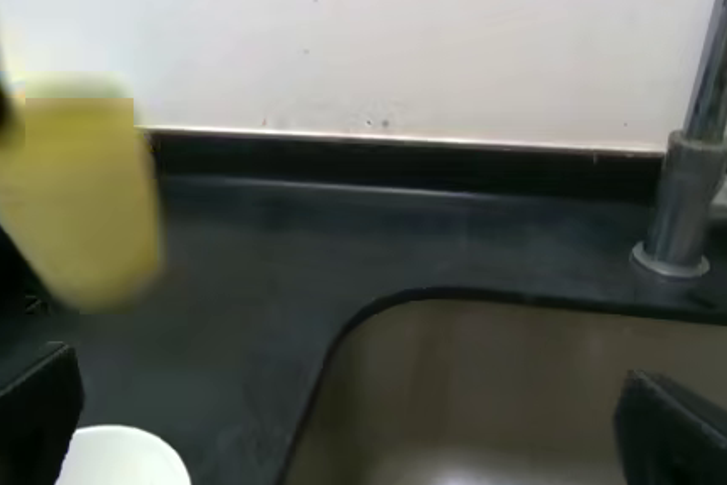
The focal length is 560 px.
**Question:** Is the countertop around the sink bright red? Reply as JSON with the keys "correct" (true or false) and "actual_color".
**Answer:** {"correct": false, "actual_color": "black or dark grey"}

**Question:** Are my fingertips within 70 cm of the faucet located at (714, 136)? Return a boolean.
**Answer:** True

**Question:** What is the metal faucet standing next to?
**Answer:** The faucet stands on the dark counter next to the sink basin.

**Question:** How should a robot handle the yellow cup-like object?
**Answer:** Grip it gently around its sides and keep it steady, in case it is soft or has something in it.

